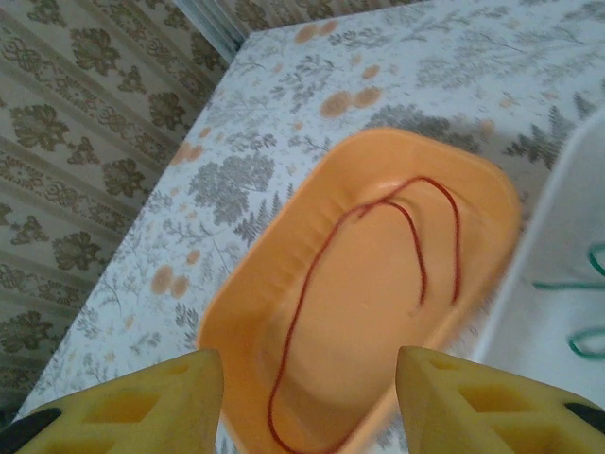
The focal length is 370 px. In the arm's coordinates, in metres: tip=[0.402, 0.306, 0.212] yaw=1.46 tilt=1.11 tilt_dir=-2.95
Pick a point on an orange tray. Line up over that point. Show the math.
Orange tray: pixel (360, 314)
Spot straight below the gripper: (467, 426)
Offset right in the picture ≈ -0.062 m
Offset up in the picture ≈ 0.085 m
Picture right, in the arm's axes = (cos(yaw), sin(yaw)) = (cos(1.46), sin(1.46)) = (0.111, 0.994)
Picture up, in the arm's axes = (-sin(yaw), cos(yaw)) = (-0.994, 0.111)
Move = offset right · picture right + offset up · picture up = -0.062 · (0.111, 0.994) + 0.085 · (-0.994, 0.111) = (-0.091, -0.052) m
Goal = tip + move = (0.402, 0.306) + (-0.091, -0.052) = (0.311, 0.254) m
Length of the move = √((-0.091)² + (-0.052)²) = 0.105 m
Lined up before the move (within 0.02 m)? 0.105 ≥ 0.02, so no
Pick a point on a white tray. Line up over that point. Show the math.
White tray: pixel (532, 322)
Spot straight below the gripper: (467, 426)
Offset right in the picture ≈ 0.054 m
Offset up in the picture ≈ 0.053 m
Picture right, in the arm's axes = (cos(yaw), sin(yaw)) = (cos(1.46), sin(1.46)) = (0.111, 0.994)
Picture up, in the arm's axes = (-sin(yaw), cos(yaw)) = (-0.994, 0.111)
Move = offset right · picture right + offset up · picture up = 0.054 · (0.111, 0.994) + 0.053 · (-0.994, 0.111) = (-0.047, 0.060) m
Goal = tip + move = (0.402, 0.306) + (-0.047, 0.060) = (0.355, 0.366) m
Length of the move = √((-0.047)² + 0.060²) = 0.076 m
Lined up before the move (within 0.02 m)? 0.076 ≥ 0.02, so no
